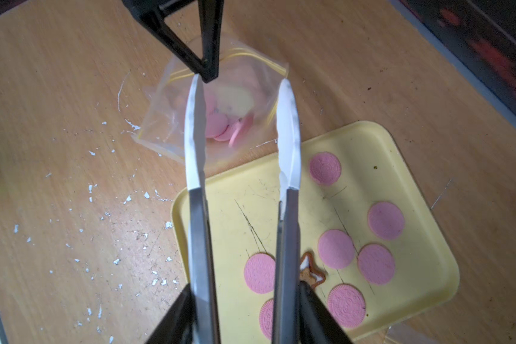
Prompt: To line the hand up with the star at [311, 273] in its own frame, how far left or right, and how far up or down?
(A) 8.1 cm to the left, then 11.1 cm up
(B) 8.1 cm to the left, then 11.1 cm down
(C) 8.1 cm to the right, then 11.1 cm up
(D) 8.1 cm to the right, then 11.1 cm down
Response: D

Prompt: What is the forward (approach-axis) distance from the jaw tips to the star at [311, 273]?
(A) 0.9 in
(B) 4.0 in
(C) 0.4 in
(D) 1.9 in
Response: B

